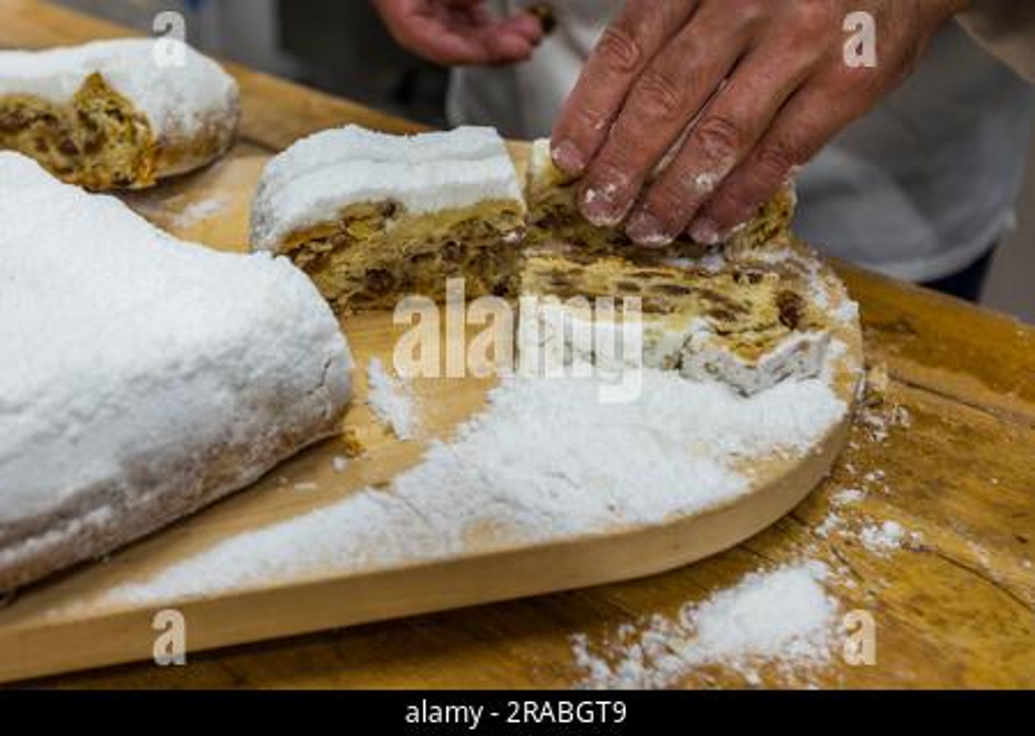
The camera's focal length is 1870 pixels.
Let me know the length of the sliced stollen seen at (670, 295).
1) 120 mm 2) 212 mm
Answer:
1
